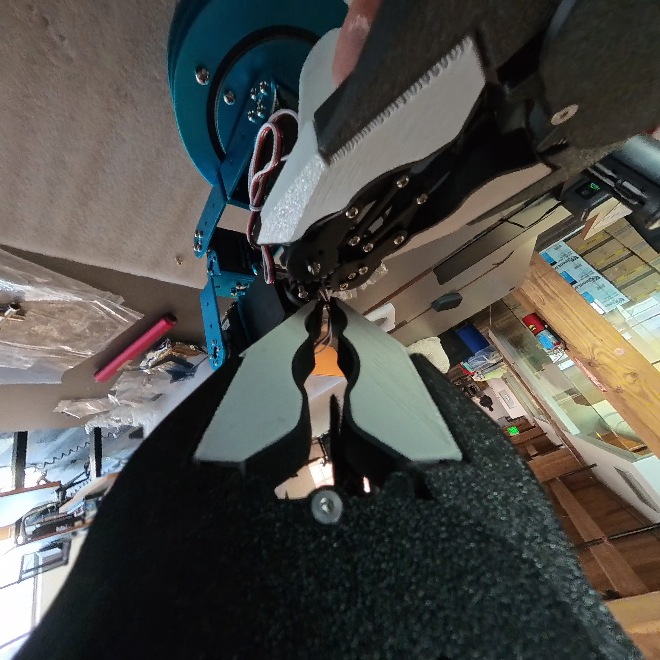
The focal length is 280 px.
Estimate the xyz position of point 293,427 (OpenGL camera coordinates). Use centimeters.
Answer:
(-0.9, -2.5, -7.1)

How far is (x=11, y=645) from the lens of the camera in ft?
11.30

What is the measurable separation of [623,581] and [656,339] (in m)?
2.43

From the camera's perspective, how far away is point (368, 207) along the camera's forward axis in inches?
4.60

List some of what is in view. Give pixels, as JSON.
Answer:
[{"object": "small fitting", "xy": [324, 295]}]

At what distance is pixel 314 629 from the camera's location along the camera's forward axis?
3.8cm

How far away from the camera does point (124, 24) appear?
0.16m

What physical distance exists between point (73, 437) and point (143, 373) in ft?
10.94

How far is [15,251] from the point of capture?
0.781ft

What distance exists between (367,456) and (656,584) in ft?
15.99

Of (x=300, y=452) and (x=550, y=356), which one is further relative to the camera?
(x=550, y=356)

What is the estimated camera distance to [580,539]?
12.950 feet

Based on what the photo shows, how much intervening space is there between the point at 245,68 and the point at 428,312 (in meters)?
1.51

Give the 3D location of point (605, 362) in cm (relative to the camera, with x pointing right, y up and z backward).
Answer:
(196.1, -23.1, -196.8)

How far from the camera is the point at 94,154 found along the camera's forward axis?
0.668ft

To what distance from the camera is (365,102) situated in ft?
0.22

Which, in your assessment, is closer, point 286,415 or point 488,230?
point 286,415

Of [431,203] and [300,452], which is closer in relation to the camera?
[300,452]
